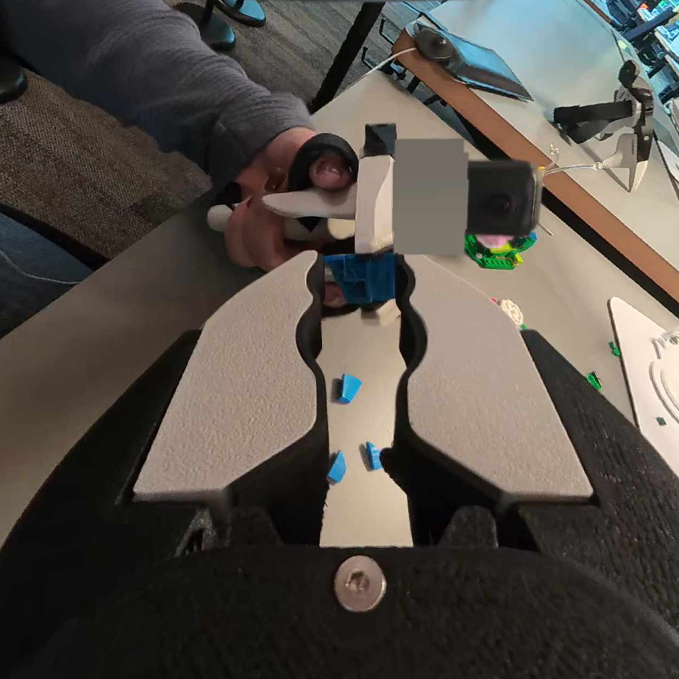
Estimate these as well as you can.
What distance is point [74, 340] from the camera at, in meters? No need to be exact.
Around 0.22m
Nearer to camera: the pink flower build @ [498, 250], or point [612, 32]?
The pink flower build @ [498, 250]
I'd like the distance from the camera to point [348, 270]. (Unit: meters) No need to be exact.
Around 0.14m
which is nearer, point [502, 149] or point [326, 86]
Point [502, 149]
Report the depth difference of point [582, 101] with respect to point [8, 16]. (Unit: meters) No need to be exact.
Around 0.47m
